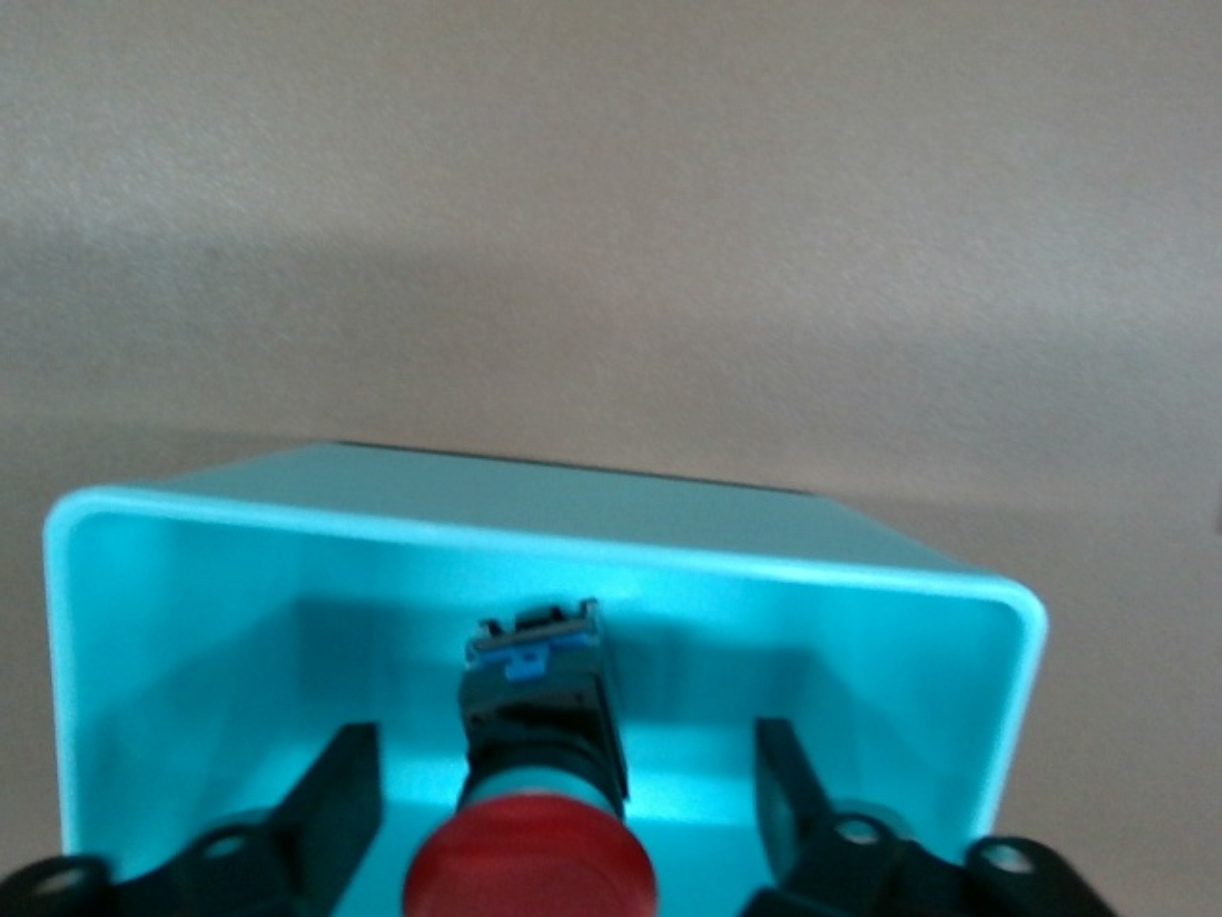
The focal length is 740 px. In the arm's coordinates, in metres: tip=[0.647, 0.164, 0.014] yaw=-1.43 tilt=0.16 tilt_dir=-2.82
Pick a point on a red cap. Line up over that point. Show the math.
Red cap: pixel (541, 854)
Where the gripper would land: (573, 686)
Error right in the image ≈ -0.001 m
Error up in the image ≈ 0.020 m (as if seen from straight overhead; perspective puts the point's pixel below the landing spot)
Image right, in the arm's axes = (cos(yaw), sin(yaw)) = (cos(-1.43), sin(-1.43)) = (0.140, -0.990)
Image up, in the arm's axes = (-sin(yaw), cos(yaw)) = (0.990, 0.140)
Move = error right · image right + error up · image up = -0.001 · (0.140, -0.990) + 0.020 · (0.990, 0.140) = (0.020, 0.004) m
Target = tip + move = (0.647, 0.164) + (0.020, 0.004) = (0.667, 0.168) m
Length of the move = √(0.020² + 0.004²) = 0.02040 m
Lined up to begin with (within 0.02 m)? 0.02040 ≥ 0.02, so no
